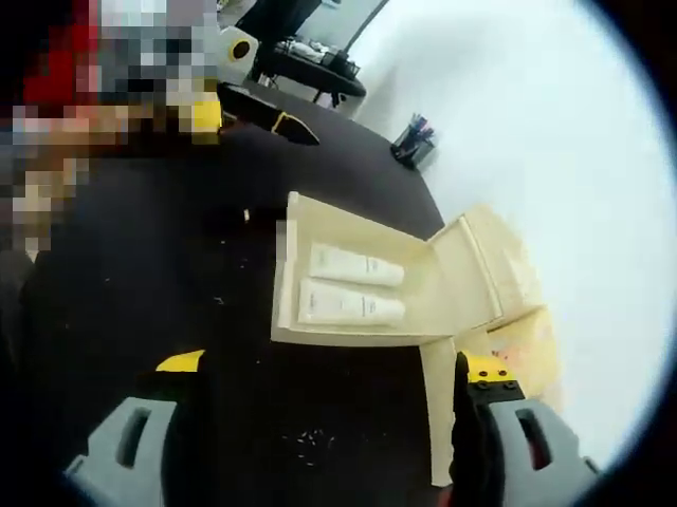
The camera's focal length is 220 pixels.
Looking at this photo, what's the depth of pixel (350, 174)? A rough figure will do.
Around 38 cm
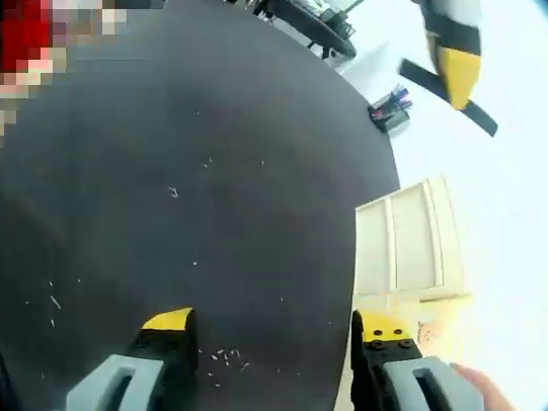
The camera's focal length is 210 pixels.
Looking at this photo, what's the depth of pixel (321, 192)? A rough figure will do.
Around 27 cm
